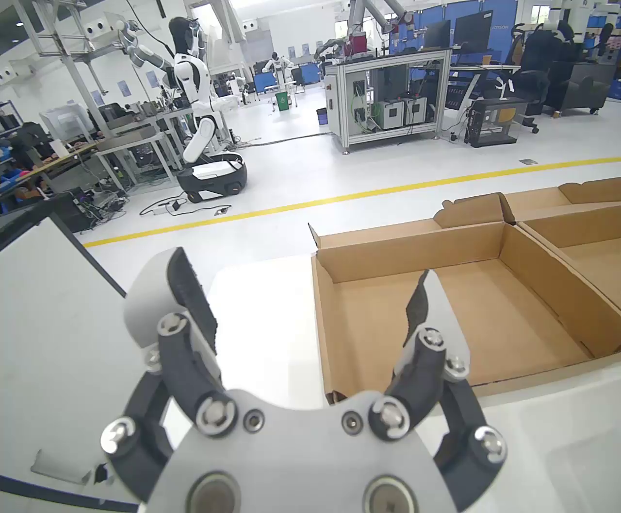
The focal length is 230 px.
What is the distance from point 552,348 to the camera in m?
0.256

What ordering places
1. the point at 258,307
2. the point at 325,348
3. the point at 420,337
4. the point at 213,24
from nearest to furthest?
the point at 420,337 < the point at 325,348 < the point at 258,307 < the point at 213,24

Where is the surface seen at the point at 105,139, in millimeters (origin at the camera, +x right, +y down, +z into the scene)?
(-2743, -1663, 3048)

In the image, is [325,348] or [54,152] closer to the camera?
[325,348]

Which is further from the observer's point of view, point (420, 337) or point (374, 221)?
point (374, 221)

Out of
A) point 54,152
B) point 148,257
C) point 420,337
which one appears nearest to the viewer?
point 420,337

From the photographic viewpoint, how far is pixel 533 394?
0.754ft

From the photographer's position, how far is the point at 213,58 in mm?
4804

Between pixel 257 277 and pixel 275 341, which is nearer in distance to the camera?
pixel 275 341

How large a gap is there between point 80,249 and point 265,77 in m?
6.978

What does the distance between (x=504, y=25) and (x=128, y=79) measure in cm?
566.7

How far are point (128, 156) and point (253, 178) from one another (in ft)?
7.385

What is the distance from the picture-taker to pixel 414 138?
9.400 feet

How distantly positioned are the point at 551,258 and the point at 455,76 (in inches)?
135.81

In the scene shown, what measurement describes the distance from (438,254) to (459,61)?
3227mm

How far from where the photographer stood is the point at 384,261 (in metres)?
0.393

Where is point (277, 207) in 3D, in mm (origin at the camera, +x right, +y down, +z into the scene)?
(-232, -479, 2132)

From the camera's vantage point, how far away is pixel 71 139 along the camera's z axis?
113.78 inches

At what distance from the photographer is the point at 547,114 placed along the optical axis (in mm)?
2909

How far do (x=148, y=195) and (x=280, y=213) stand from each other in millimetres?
2163

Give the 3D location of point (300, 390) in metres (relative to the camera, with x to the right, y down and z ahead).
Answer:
(-0.003, 0.170, 0.298)

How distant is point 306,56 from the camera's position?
5.125 m

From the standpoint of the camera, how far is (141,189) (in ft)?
10.701
